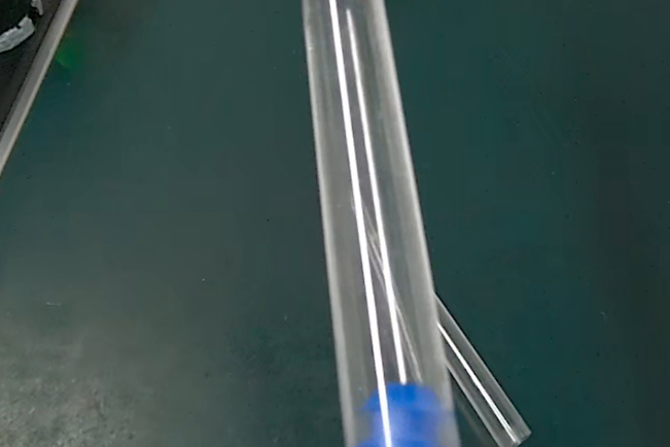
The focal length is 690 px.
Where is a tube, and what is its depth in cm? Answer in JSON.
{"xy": [397, 413], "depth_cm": 10.3}
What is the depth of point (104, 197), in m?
0.385
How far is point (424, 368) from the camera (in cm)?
10.7
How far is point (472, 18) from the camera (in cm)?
51.2
